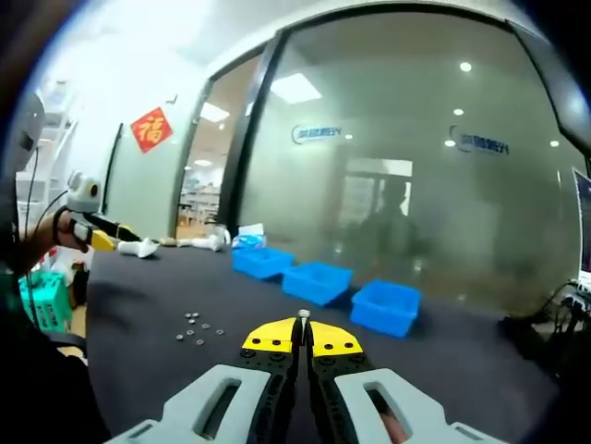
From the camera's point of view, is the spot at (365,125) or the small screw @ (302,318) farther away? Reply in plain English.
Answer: I think the spot at (365,125).
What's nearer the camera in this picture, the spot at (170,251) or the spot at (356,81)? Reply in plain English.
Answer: the spot at (170,251)
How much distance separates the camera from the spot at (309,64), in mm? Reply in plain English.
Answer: About 774 mm.
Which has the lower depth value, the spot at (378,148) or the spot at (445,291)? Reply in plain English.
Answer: It looks like the spot at (445,291) is nearer.
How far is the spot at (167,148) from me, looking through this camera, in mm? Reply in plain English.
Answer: Roughly 1329 mm from the viewpoint.
